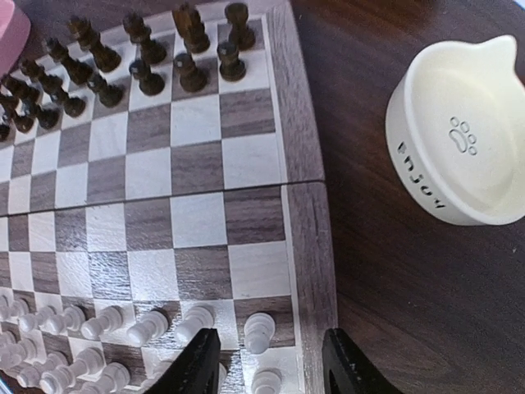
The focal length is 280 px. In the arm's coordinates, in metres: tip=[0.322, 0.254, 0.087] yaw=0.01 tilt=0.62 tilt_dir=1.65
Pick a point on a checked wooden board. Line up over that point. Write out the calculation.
Checked wooden board: pixel (175, 200)
Going straight down, the gripper lands at: (275, 315)
Gap right in the picture ≈ -0.054 m
Gap up in the picture ≈ 0.062 m
Picture right, in the arm's axes = (cos(yaw), sin(yaw)) = (cos(0.01), sin(0.01)) = (1.000, 0.010)
Picture up, in the arm's axes = (-sin(yaw), cos(yaw)) = (-0.010, 1.000)
Move = gap right · picture right + gap up · picture up = -0.054 · (1.000, 0.010) + 0.062 · (-0.010, 1.000) = (-0.055, 0.061) m
Goal = tip + move = (0.322, 0.254) + (-0.055, 0.061) = (0.267, 0.315) m
Length of the move = √((-0.055)² + 0.061²) = 0.082 m
Lined up before moving (within 0.02 m)? 0.082 ≥ 0.02, so no
